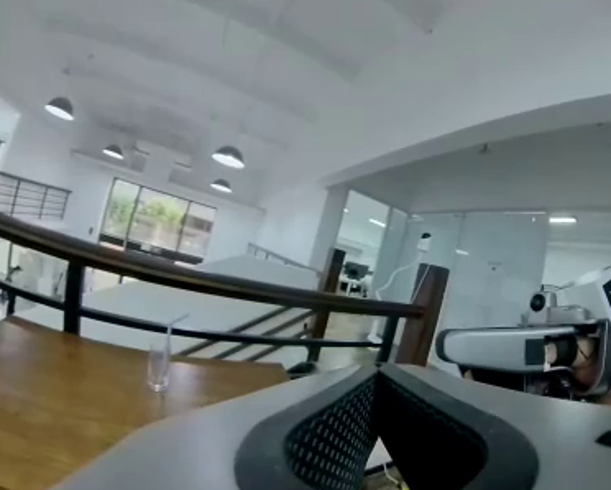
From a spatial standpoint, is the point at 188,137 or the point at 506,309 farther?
the point at 188,137

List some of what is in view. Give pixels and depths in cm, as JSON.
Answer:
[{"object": "cup", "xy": [158, 367], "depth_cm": 68.0}]

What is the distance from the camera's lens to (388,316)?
1.289m

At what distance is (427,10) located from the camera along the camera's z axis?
164.4cm

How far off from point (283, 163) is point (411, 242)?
3.543 metres

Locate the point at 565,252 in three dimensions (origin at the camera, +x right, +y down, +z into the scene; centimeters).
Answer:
(514.0, 18.8, 325.5)

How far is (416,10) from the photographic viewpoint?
1663 millimetres

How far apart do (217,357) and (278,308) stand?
79.5 centimetres

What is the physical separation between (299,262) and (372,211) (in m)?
2.627

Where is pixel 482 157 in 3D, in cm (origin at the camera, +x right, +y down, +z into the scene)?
(200.9, -105.8, 231.5)

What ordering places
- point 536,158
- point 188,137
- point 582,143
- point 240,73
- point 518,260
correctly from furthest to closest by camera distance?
point 188,137, point 240,73, point 518,260, point 536,158, point 582,143

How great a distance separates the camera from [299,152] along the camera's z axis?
15.786 feet

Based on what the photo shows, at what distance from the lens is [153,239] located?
7.442 meters

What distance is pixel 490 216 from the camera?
2826mm

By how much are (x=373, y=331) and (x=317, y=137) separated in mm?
3548

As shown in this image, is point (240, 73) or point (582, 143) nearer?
point (582, 143)

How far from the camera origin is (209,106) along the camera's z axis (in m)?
4.880

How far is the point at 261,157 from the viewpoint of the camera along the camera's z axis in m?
6.425
